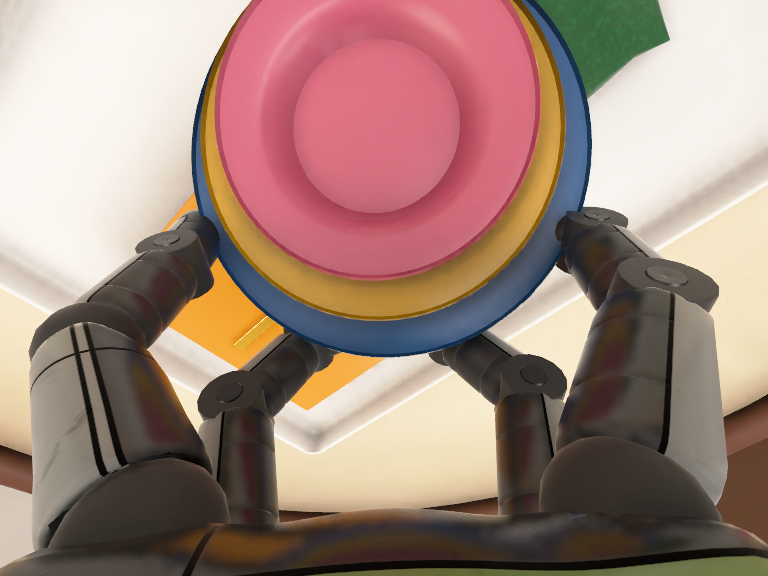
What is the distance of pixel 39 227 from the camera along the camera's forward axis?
23.4 cm

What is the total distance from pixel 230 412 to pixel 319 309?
3.7 centimetres

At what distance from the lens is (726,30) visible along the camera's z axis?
0.186m

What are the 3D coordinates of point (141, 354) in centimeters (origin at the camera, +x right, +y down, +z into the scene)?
(-4.5, 1.2, 6.5)

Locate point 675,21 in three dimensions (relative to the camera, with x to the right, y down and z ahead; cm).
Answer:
(15.1, -13.8, 18.3)

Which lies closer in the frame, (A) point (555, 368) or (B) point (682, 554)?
(B) point (682, 554)

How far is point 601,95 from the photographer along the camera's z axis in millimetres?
201

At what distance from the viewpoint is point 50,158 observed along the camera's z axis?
8.28 inches

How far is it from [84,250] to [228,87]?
0.217 metres

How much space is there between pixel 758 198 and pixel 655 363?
298mm

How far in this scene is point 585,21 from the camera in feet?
0.557

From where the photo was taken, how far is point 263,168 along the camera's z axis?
0.104m

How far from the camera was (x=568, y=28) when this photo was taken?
0.171 meters

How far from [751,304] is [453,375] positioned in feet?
0.830

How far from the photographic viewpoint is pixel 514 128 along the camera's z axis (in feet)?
0.314

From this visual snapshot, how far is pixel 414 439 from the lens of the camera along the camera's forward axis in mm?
383

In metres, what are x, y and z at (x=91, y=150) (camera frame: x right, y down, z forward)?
(-0.173, -0.081, 0.209)

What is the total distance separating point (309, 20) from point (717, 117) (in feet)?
0.806

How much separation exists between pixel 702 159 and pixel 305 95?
25.3 centimetres

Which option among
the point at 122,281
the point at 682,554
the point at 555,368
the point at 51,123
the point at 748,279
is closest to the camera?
the point at 682,554

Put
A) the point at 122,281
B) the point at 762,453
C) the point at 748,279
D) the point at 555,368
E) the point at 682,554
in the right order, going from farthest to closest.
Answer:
the point at 762,453
the point at 748,279
the point at 555,368
the point at 122,281
the point at 682,554

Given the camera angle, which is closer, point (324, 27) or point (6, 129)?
point (324, 27)

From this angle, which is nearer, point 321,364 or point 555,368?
point 555,368
